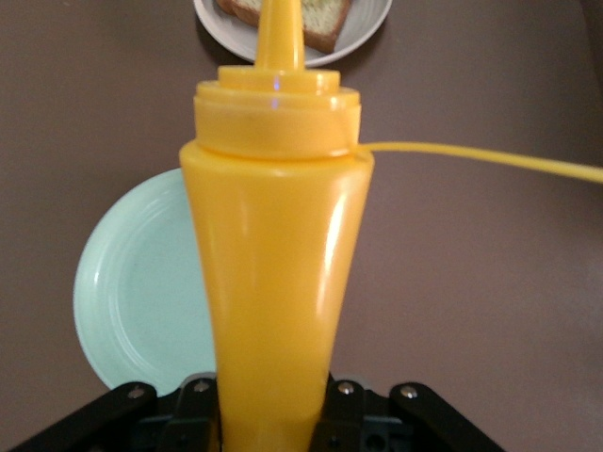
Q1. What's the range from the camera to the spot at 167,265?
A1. I'd say 312 millimeters.

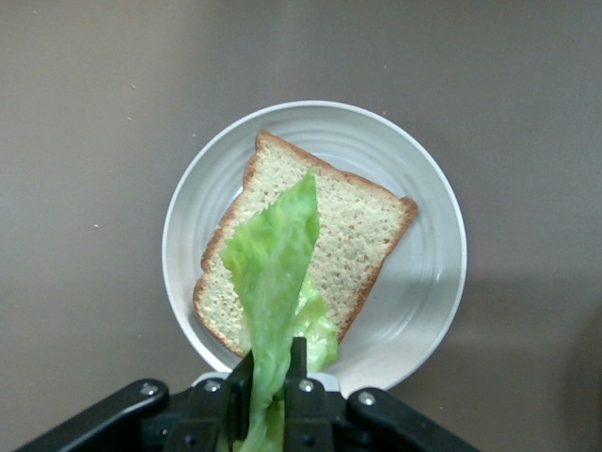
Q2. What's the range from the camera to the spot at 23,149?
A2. I'd say 300 millimeters.

